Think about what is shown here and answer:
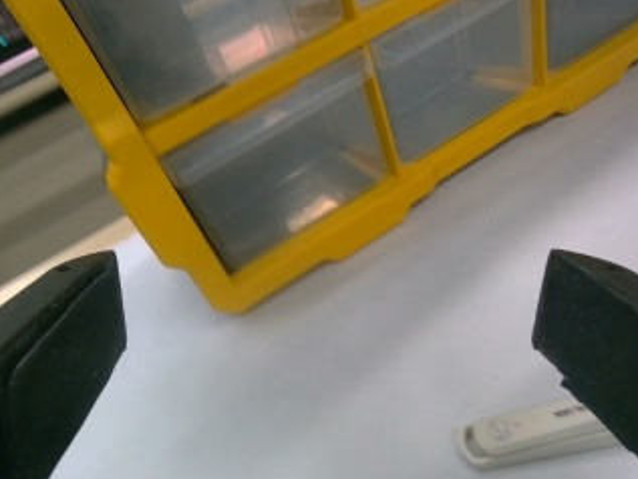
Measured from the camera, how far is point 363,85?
9.37 inches

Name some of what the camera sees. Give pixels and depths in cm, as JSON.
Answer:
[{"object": "stick", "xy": [538, 439], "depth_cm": 16.1}]

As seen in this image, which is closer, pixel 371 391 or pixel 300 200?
pixel 371 391

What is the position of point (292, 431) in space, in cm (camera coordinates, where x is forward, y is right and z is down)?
(19.2, -1.2, 8.5)

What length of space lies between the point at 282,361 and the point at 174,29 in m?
0.16

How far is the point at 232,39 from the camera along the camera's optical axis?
198 mm

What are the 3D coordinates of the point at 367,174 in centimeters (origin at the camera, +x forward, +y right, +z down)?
(26.7, 2.8, -3.9)

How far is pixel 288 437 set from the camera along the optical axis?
19.0 cm

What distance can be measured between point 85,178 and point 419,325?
1295 mm

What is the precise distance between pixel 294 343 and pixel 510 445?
4.24 inches

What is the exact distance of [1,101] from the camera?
1059 mm

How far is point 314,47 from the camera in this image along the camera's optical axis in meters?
0.21

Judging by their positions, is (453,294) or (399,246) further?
(399,246)

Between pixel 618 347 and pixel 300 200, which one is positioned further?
pixel 300 200

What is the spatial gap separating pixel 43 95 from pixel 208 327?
116.6 centimetres

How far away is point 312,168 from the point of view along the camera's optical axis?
0.25 meters

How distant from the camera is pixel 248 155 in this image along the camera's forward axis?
227mm

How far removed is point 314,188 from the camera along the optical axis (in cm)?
25.5
